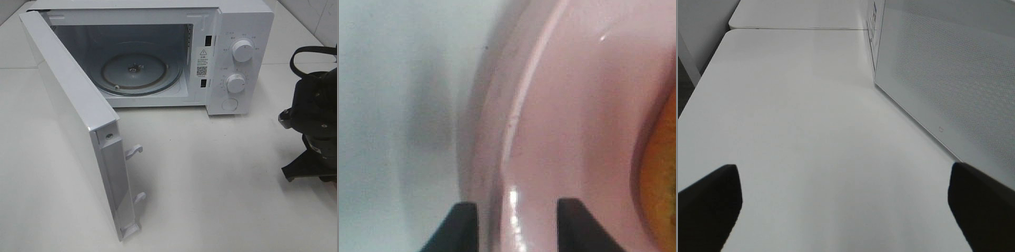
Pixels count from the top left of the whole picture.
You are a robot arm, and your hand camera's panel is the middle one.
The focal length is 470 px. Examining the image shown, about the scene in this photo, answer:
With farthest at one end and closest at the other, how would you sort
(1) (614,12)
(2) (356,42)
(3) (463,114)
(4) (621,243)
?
(1) (614,12) > (3) (463,114) > (2) (356,42) > (4) (621,243)

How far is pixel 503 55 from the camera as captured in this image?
0.491ft

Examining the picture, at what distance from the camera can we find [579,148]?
176 millimetres

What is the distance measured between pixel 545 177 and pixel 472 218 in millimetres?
63

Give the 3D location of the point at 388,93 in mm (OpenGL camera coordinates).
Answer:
(-33, 9, -131)

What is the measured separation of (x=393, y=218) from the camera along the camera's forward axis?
14.2 cm

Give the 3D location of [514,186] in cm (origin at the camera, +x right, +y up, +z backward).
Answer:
(0.2, -2.0, -16.0)

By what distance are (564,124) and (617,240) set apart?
79mm

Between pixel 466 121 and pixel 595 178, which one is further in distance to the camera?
pixel 595 178

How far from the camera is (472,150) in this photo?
152 mm

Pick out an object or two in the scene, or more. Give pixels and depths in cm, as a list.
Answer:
- round pink plate (589, 89): 17.2 cm

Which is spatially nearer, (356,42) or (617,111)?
(356,42)

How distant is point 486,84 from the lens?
5.91 inches

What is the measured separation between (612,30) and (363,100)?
9.2 cm

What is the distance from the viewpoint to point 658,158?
192 mm

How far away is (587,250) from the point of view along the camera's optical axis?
9.9 cm

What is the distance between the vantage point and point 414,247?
14.9 centimetres
